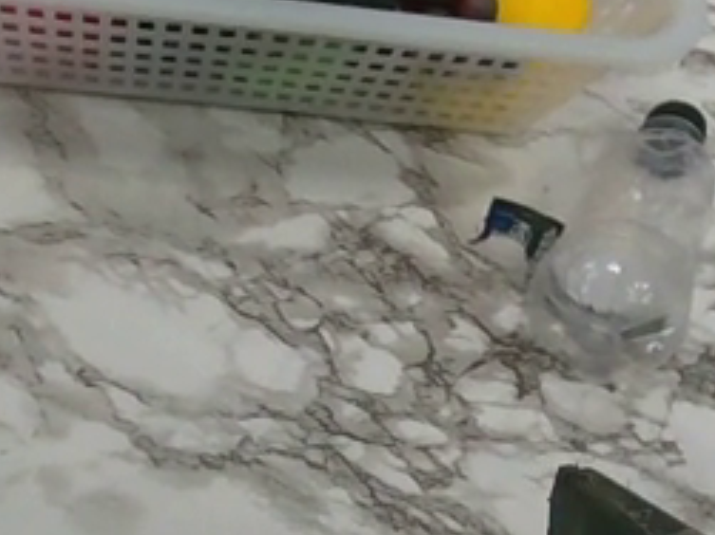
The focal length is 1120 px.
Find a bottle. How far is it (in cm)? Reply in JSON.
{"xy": [611, 285], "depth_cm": 42.8}
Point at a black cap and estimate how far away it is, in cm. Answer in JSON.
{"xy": [682, 115], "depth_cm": 51.7}
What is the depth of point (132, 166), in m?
0.49
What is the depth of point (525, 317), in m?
0.47
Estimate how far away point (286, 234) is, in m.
0.49
